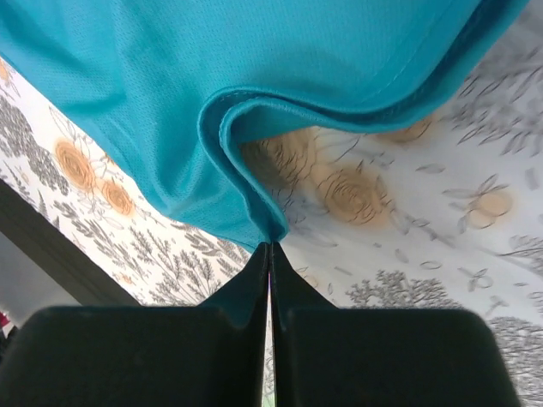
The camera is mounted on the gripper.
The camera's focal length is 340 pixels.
Query: Camera-to-surface at [133, 205] range? Answer in a sentence.
Result: Its depth is about 0.23 m.
Query: What's the range from the camera to the surface at [47, 271]? Tell me briefly.
Result: Estimated at 0.40 m.
Query: Between the surface at [25, 142] and the surface at [508, 320], which is at greater depth? Tell me briefly.
Result: Looks like the surface at [25, 142].
Query: Between the surface at [372, 50] and the surface at [211, 236], what's closest to the camera? Tell me briefly.
Result: The surface at [372, 50], by the look of it.
Query: How far is the surface at [133, 205] from the surface at [25, 142]? Answer in a sentence.
Result: That's roughly 0.11 m.
